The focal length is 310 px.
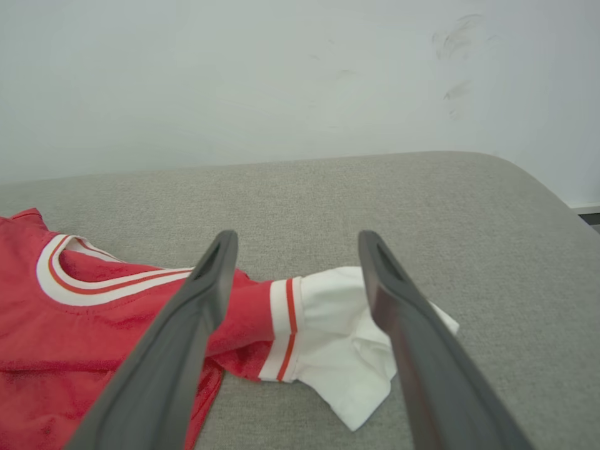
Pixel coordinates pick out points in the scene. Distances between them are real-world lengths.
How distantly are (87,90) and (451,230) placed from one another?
2.077 feet

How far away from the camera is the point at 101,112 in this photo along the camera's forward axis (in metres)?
0.559

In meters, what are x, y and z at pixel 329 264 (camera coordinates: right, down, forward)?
(0.025, 0.033, 0.264)

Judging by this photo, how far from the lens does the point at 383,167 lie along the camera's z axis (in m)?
0.407

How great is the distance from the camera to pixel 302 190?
14.19 inches

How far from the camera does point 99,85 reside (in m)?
0.530

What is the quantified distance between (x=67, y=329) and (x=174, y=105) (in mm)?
482

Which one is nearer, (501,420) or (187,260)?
(501,420)

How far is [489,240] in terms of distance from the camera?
285mm

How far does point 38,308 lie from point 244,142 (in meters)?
0.478

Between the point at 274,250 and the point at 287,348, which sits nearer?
the point at 287,348

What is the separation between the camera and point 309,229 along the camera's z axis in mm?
301

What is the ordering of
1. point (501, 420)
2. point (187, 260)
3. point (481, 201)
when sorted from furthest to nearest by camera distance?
point (481, 201)
point (187, 260)
point (501, 420)

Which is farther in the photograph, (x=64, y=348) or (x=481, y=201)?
(x=481, y=201)

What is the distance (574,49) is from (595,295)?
1.753 ft

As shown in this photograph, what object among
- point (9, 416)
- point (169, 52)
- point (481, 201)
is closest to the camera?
point (9, 416)

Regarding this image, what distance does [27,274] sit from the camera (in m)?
0.216

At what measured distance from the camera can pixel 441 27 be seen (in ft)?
1.637

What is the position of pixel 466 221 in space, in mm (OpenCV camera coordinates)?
(167, -4, 307)

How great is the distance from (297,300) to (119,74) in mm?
564

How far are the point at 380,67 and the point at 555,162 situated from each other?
470mm

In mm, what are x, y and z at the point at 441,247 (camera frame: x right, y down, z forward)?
(128, 20, 278)

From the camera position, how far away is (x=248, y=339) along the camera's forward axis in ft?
0.560
